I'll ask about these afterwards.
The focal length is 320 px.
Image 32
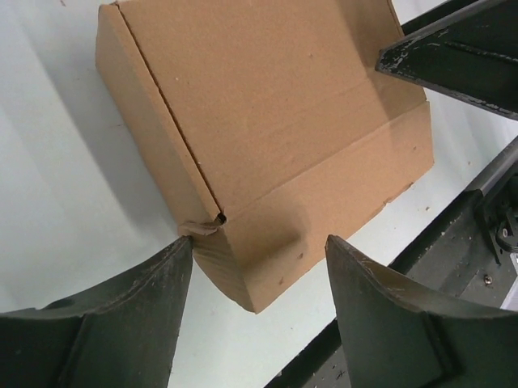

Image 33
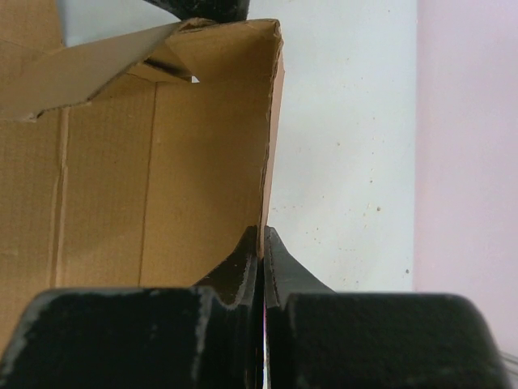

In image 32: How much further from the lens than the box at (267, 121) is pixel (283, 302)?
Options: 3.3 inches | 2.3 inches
2.3 inches
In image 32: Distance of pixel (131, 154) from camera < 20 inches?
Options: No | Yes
Yes
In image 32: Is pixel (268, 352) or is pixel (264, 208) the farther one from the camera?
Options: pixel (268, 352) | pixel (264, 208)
pixel (268, 352)
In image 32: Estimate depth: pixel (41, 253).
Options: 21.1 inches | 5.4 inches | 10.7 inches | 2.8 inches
5.4 inches
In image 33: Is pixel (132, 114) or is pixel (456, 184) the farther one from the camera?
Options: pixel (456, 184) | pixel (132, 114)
pixel (456, 184)
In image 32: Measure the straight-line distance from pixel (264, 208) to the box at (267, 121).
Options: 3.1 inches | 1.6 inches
1.6 inches
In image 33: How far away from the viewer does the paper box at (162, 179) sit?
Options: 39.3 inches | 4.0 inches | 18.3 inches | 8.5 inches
8.5 inches
